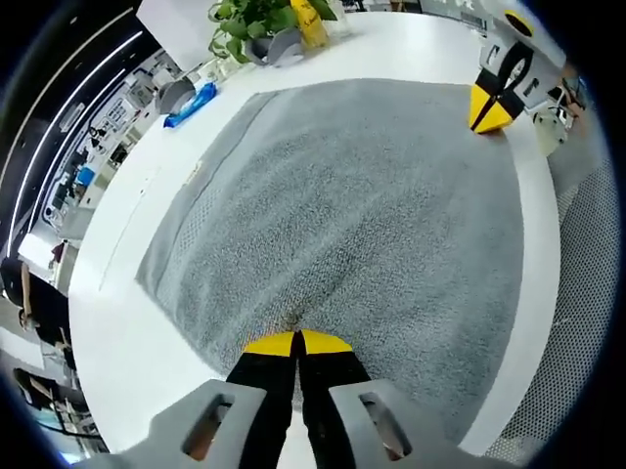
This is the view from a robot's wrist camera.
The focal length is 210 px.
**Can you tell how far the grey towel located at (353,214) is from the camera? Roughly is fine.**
Somewhere near 14 centimeters.

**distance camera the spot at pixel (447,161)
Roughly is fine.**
13 centimeters.

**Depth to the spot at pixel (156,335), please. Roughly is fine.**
Depth: 16 centimeters.

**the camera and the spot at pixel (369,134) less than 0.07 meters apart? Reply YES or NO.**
NO

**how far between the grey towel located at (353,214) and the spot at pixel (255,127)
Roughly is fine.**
~19 centimeters

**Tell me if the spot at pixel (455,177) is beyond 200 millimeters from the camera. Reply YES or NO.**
NO

